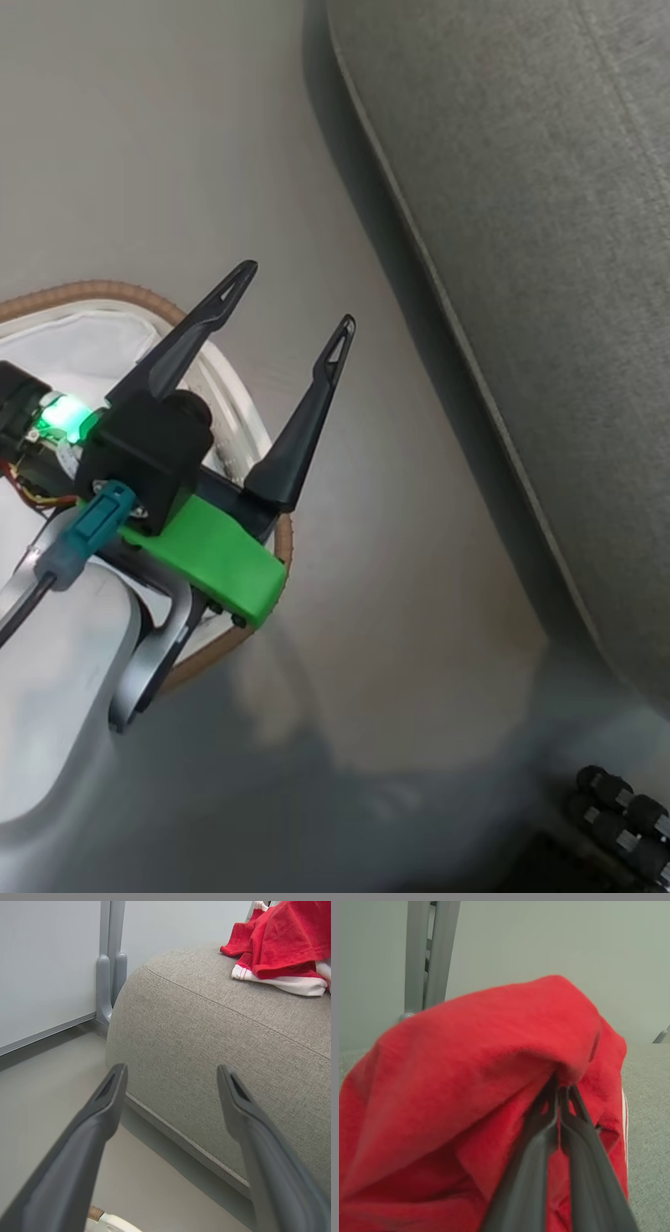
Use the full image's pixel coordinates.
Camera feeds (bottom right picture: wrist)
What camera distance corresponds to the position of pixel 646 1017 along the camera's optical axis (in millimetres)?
874

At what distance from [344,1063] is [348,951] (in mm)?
276

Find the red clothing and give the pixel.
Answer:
[470,1094]

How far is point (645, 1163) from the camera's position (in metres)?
0.226

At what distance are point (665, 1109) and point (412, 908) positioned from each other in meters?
0.506

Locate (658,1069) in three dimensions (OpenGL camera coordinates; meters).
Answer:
(0.268, -0.007, -0.383)

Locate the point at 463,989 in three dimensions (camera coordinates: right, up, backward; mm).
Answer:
(-87, 169, -552)

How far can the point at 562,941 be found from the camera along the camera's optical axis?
1.770 feet

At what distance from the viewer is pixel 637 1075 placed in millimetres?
351

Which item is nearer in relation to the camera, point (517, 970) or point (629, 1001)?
point (517, 970)

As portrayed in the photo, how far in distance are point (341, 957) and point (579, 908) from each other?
18.12 inches

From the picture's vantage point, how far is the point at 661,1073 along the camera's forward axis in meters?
0.378

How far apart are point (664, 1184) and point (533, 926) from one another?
19.98 inches

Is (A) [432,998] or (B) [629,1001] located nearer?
(A) [432,998]

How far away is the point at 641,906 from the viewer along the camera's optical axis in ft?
1.744

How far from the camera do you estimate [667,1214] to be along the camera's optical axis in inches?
7.54

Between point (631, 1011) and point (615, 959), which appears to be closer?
point (615, 959)

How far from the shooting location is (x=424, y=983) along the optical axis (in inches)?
20.41
